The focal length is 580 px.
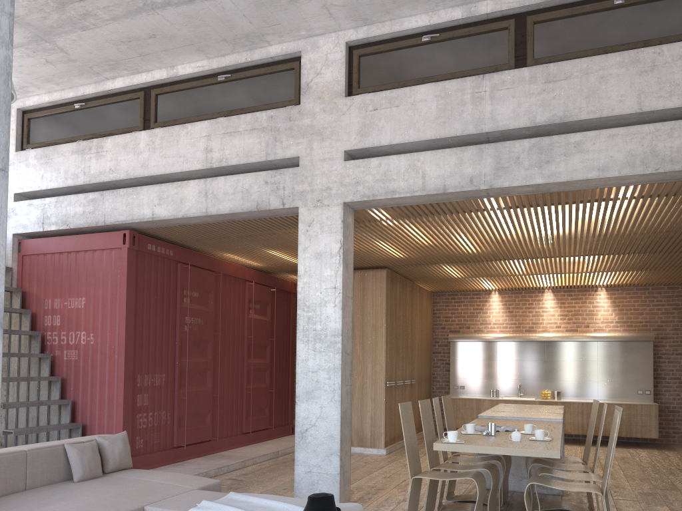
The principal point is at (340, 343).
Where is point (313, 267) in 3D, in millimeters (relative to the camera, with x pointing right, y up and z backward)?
(-298, 824, -6302)

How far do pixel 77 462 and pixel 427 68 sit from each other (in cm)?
512

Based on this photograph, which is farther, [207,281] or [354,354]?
[354,354]

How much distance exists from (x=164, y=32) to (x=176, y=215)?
6.44 ft

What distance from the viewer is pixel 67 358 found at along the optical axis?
7682mm

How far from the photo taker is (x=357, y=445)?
33.3 ft

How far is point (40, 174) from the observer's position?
7820mm

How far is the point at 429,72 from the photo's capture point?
6.03m

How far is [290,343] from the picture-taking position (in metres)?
11.7

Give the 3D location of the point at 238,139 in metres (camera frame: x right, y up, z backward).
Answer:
(-1.17, 2.35, -6.71)

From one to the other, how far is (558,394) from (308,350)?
7620 mm

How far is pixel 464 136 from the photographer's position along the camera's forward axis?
5810mm

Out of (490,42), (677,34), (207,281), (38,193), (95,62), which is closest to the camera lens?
(677,34)

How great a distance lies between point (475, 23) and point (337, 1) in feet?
4.58

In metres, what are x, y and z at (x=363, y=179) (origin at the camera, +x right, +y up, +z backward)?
(0.24, 1.72, -6.13)

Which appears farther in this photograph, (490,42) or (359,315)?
(359,315)

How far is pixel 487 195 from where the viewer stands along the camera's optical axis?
5904 mm

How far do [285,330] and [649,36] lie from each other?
306 inches

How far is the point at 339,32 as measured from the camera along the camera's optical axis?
20.7 ft

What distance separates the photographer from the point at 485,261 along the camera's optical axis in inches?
376

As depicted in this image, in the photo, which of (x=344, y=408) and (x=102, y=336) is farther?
(x=102, y=336)

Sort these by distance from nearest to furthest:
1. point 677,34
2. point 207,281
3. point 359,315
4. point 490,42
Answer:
point 677,34
point 490,42
point 207,281
point 359,315

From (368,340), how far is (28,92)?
618 cm
